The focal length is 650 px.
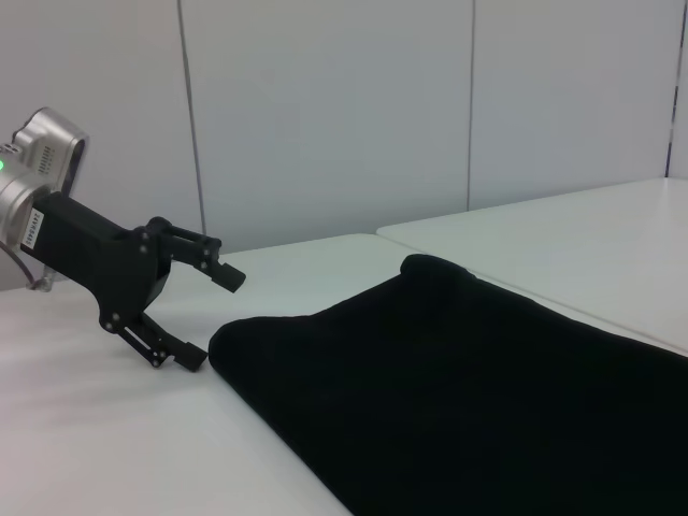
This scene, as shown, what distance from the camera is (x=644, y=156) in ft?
3.641

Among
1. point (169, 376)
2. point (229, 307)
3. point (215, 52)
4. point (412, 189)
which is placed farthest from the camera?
point (412, 189)

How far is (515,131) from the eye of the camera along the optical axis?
0.962m

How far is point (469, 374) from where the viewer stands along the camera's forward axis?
43.8 centimetres

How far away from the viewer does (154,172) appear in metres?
0.736

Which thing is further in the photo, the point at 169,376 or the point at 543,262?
the point at 543,262

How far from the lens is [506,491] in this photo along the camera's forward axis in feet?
1.064

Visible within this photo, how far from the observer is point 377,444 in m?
0.363

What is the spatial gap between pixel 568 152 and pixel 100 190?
69.2 cm

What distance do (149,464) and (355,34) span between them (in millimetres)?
596

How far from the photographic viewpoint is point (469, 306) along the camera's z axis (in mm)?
532

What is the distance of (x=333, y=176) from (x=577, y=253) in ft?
1.030

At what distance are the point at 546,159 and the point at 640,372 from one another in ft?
2.016

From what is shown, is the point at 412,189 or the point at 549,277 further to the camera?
the point at 412,189

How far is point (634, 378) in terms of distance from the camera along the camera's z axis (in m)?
0.439

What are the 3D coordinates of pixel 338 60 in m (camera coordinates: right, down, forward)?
(-0.016, -0.242, 0.796)

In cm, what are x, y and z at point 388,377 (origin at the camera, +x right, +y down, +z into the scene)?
(2.5, 7.9, 43.4)

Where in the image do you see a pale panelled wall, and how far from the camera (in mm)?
(323, 108), 806 mm
